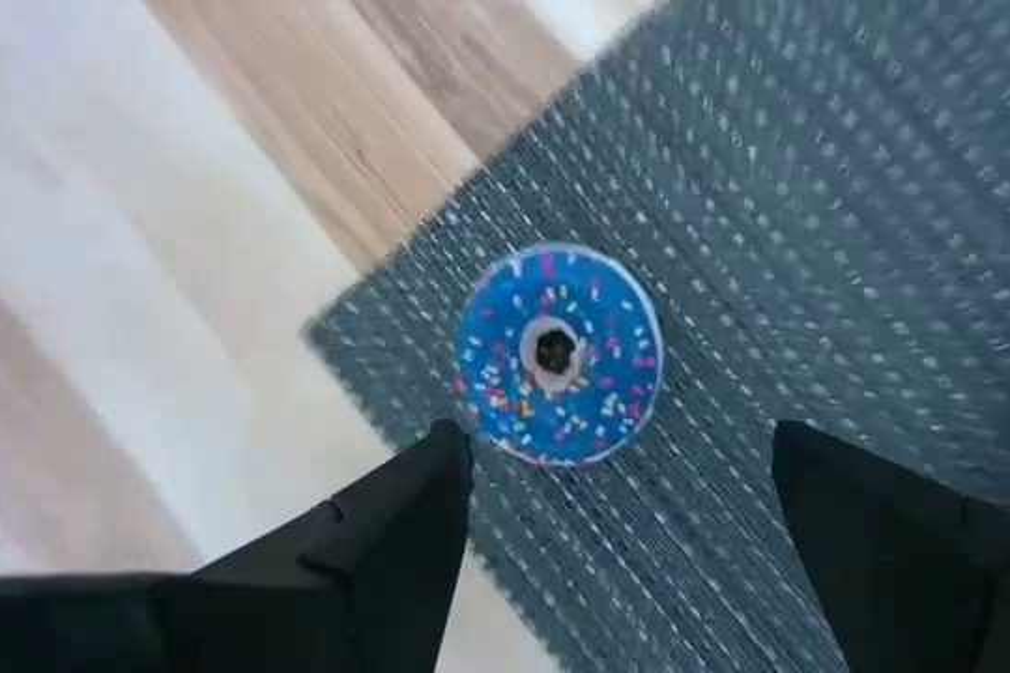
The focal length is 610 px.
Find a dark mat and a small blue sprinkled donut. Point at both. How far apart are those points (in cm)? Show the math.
Dark mat: pixel (865, 223), depth ≈ 13.9 cm
Small blue sprinkled donut: pixel (560, 374), depth ≈ 13.7 cm
Gap in the image plane ≈ 7.8 cm
Depth gap = 13.9 − 13.7 = 0.2 cm
Distance = √(gap in the image plane² + depth gap²) = √(7.8² + 0.2²) = 7.8 cm
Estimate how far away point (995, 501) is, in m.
0.137
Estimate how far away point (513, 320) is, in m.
0.137
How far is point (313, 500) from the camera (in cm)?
16.3
